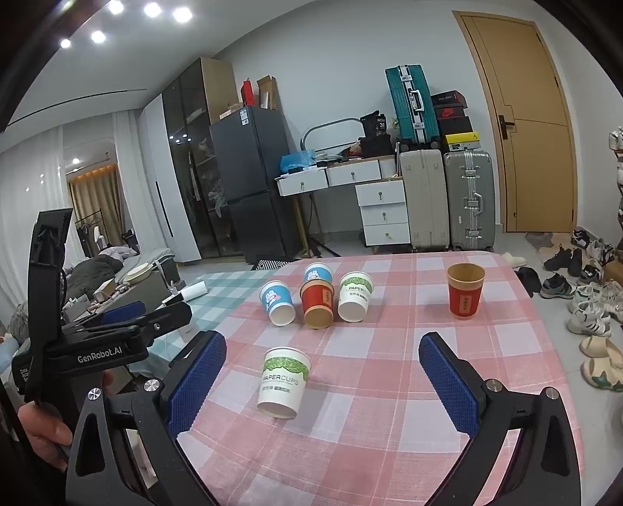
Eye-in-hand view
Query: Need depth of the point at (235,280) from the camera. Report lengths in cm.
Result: 107.0 cm
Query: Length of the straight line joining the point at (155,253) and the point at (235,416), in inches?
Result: 72.2 in
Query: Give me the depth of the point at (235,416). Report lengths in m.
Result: 0.295 m
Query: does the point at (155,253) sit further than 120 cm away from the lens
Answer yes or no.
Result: yes
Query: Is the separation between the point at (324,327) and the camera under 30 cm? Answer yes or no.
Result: no
